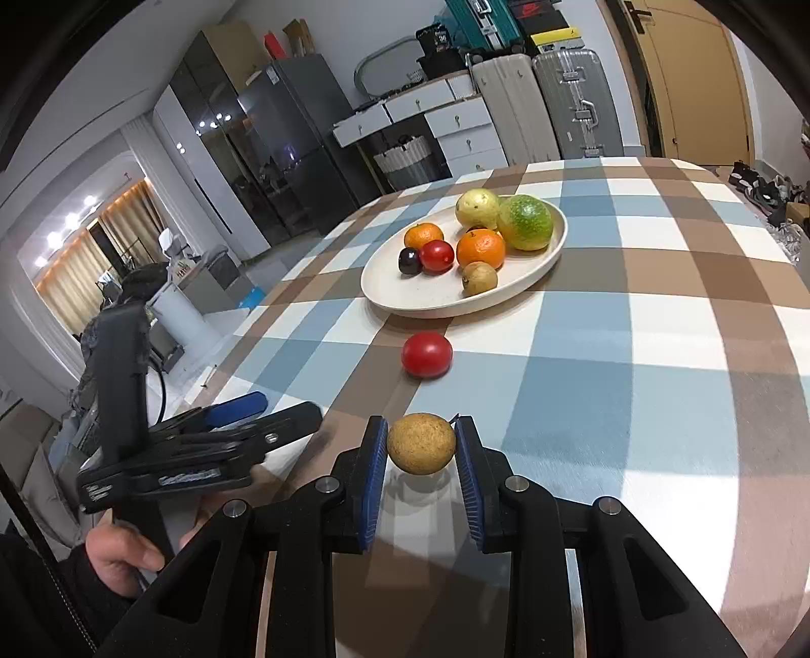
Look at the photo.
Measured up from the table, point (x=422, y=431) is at 2.2 inches.
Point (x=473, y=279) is 1.0 inches above the table.
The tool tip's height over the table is 1.6 inches.
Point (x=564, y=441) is 0.0 inches above the table.
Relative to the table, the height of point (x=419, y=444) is 2.1 inches.
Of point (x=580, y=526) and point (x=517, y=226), point (x=517, y=226) is lower.
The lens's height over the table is 5.8 inches.
